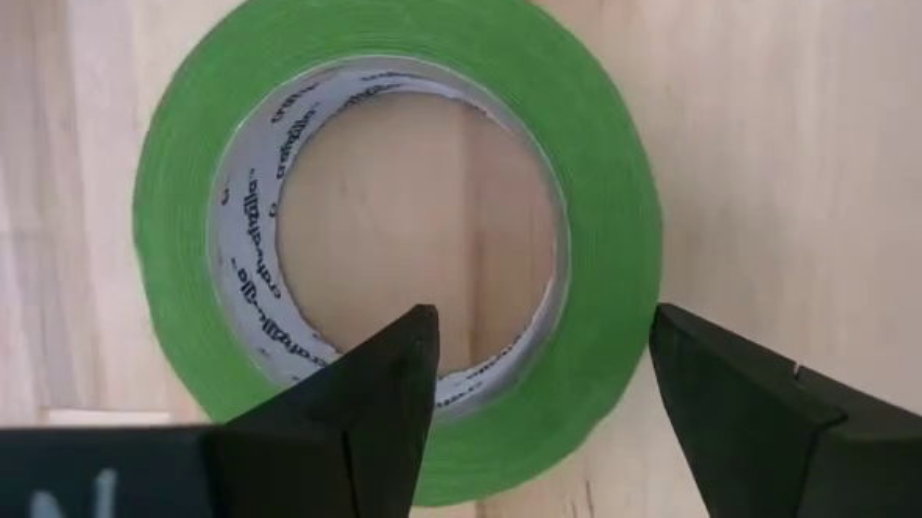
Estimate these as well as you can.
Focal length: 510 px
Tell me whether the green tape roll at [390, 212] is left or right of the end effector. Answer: Left for the green tape roll at [390, 212].
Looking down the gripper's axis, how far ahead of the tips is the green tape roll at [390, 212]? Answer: Around 27 mm forward.
